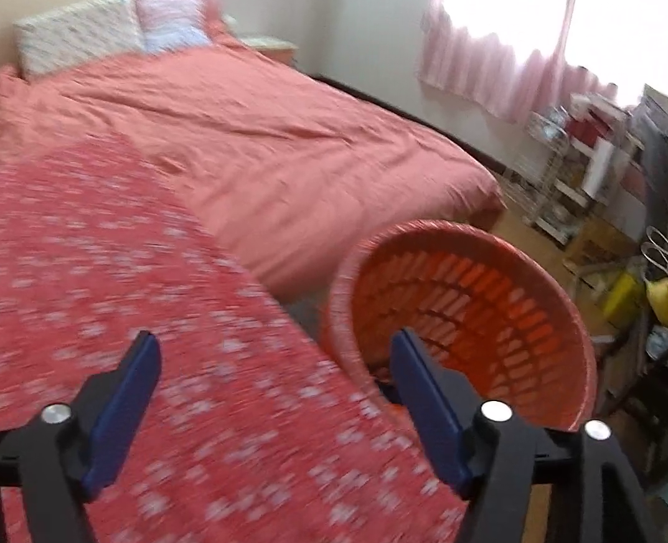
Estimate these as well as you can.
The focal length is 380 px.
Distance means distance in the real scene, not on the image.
what is distance between the spot at 73,415 and the spot at 114,127 roughly 119.2 cm
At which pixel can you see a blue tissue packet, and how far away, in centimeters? I don't see any blue tissue packet in this image.
At which pixel can you see a floral red cloth, and how far away, in centimeters? 43,334, 20.6 cm
